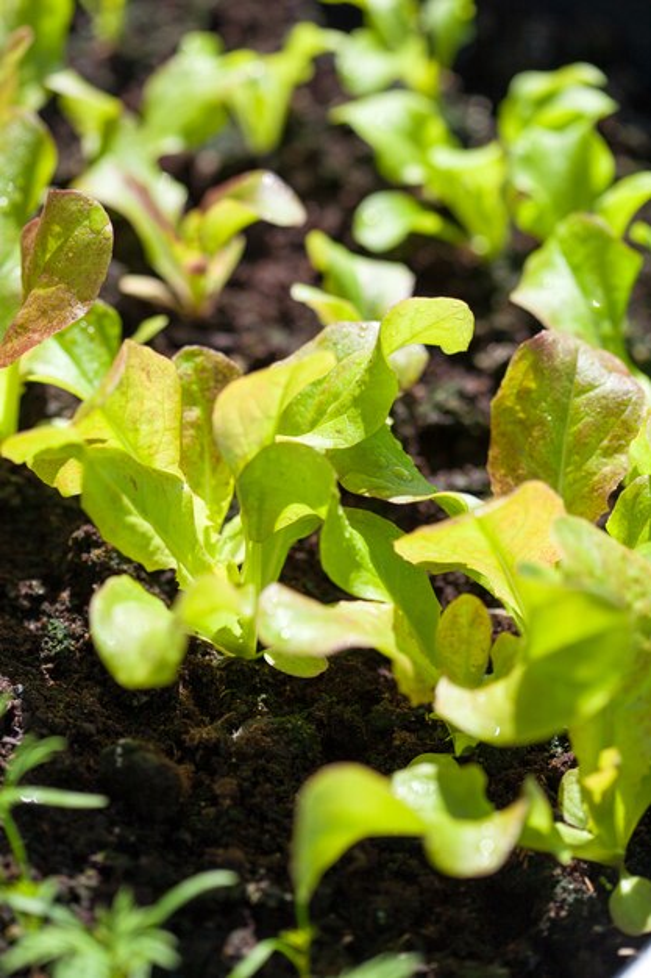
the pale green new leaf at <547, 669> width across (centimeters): 2.9
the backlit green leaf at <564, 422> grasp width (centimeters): 3.4
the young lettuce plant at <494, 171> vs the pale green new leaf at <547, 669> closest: pale green new leaf
